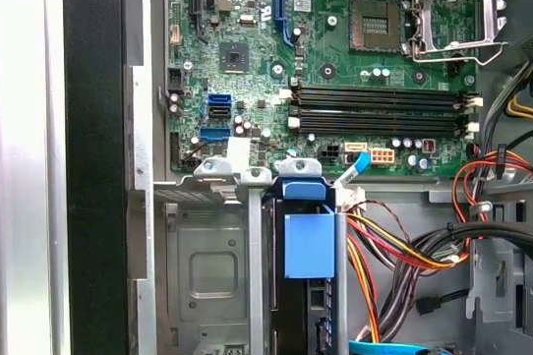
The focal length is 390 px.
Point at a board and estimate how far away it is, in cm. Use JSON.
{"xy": [266, 61], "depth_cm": 29.5}
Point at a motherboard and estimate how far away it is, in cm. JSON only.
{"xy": [283, 73], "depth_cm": 29.6}
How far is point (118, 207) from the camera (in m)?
0.13
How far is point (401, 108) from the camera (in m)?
0.30
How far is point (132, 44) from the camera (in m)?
0.14
